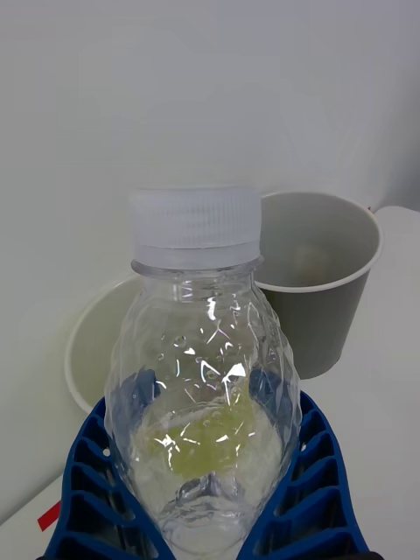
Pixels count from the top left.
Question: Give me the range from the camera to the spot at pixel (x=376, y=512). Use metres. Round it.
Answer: about 0.40 m

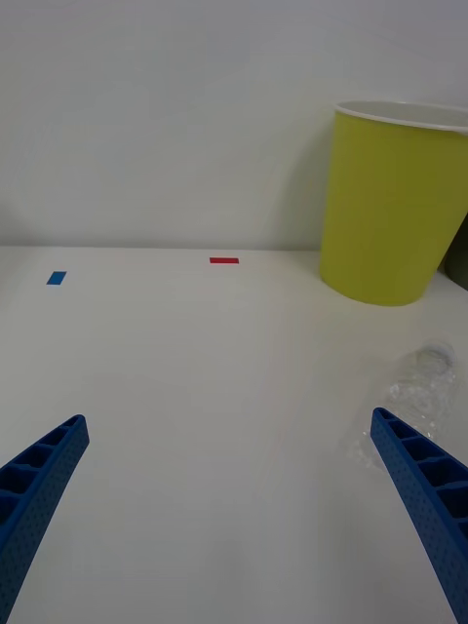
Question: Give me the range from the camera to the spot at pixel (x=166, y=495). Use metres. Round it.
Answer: about 0.29 m

